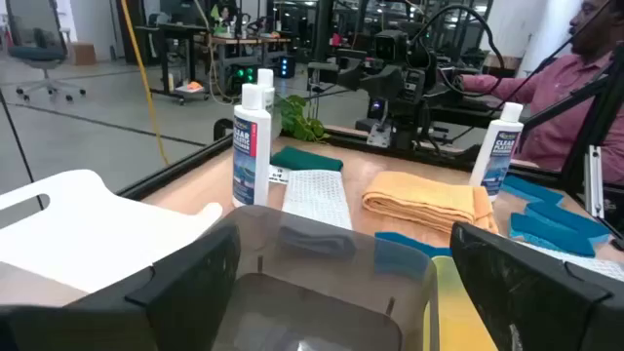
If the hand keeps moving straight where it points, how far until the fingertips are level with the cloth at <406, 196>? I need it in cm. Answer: 36 cm
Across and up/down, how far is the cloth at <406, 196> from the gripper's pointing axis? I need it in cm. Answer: right by 13 cm, down by 14 cm
